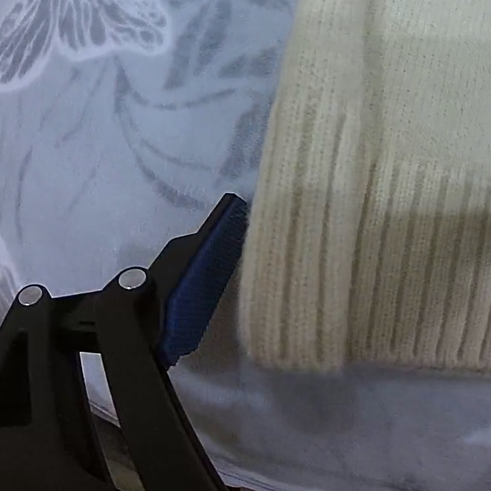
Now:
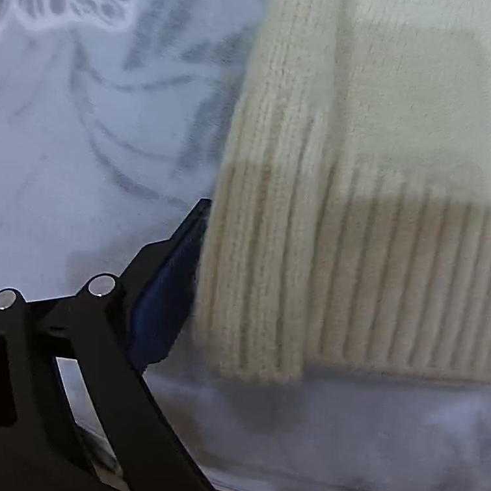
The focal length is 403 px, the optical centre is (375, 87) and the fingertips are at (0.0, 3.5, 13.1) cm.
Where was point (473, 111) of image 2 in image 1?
out of view
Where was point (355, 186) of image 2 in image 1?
[396, 183]
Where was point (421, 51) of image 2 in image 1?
[451, 48]
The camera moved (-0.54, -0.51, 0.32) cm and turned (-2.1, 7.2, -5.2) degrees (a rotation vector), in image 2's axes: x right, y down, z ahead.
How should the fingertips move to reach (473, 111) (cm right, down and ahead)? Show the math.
Same point in image 1: out of view, so can't triangulate
Depth by eye ≈ 13.6 cm
Right of the camera = (x - centre x) × depth / focal length = (473 - 375) × 13.6 / 403 = 3.3 cm
Down from the camera = (y - centre y) × depth / focal length = (111 - 87) × 13.6 / 403 = 0.8 cm
From the fingertips = (right, down, depth) - fingertips = (3.3, 0.8, 13.6) - (0.0, 3.5, 13.1) = (3.3, -2.7, 0.5) cm
Between the fingers? no
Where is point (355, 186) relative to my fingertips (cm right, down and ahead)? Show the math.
Same point in image 1: (396, 183)
Lens distortion: small
With the camera's turn undone = (396, 183) rotated by (2.1, -7.2, 5.2) degrees = (337, 167)
Parallax in y = 167 - 186 = -19 px
Pixels from centre = 167 - 87 = 80 px
Depth = (focal length × move down - pixels from centre × move ahead) / parallax = (403 × (-0.51) - 80 × 0.32) / (-19) = (-205.53 - 25.6) / (-19) = -231.13 / (-19) = 12.2 cm
Right of the camera = (x - centre x) × depth / focal length = (355 - 375) × 12.2 / 403 = -0.6 cm
Down from the camera = (y - centre y) × depth / focal length = (186 - 87) × 12.2 / 403 = 3.0 cm
From the fingertips = (right, down, depth) - fingertips = (-0.6, 3.0, 12.2) - (0.0, 3.5, 13.1) = (-0.6, -0.5, -0.9) cm
Between the fingers? yes
